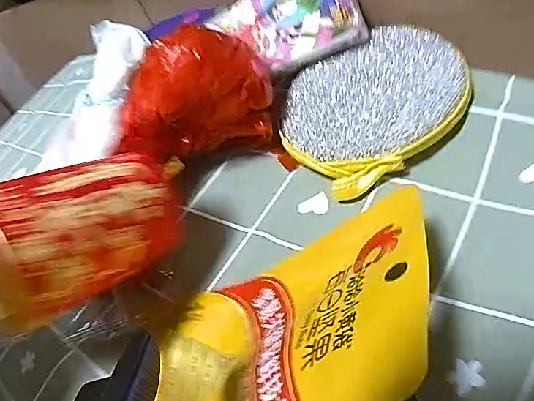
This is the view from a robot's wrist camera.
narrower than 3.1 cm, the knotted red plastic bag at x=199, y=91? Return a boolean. false
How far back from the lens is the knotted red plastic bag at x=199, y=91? 208 mm
